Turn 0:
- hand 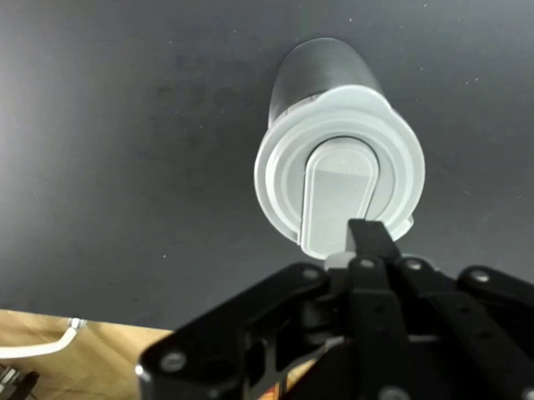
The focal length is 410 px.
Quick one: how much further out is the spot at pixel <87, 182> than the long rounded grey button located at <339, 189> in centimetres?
roughly 28.3 centimeters
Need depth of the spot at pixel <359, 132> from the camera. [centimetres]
roughly 20.3 centimeters
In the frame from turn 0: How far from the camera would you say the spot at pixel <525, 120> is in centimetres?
roughly 42.0 centimeters
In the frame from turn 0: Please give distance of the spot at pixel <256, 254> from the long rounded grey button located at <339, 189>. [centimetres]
roughly 32.7 centimeters
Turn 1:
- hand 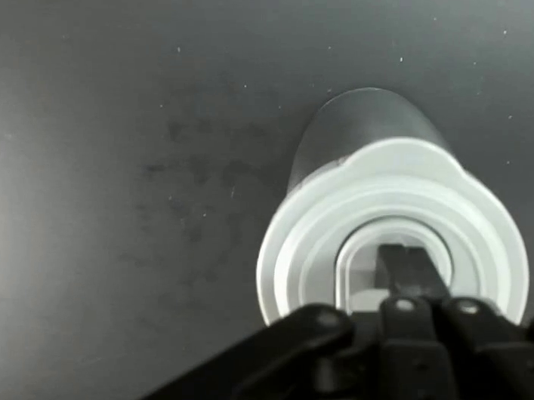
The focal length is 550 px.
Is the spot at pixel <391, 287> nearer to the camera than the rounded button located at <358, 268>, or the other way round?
the spot at pixel <391, 287>
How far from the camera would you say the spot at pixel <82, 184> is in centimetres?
roughly 45.3 centimeters
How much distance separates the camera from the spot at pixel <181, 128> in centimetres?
roughly 42.7 centimeters
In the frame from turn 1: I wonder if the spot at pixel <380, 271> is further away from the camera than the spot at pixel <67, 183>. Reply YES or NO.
NO
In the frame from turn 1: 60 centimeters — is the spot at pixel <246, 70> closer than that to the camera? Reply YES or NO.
YES
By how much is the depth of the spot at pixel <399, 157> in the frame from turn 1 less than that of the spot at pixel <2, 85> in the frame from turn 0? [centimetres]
27.8 centimeters
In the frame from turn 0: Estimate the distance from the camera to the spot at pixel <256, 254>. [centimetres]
roughly 52.8 centimeters
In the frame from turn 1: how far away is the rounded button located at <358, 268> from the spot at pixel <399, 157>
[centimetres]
roughly 3.8 centimeters
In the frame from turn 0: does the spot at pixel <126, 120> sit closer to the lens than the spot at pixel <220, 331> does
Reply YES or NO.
NO
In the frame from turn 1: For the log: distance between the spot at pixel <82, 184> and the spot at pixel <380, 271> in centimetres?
roughly 34.6 centimeters
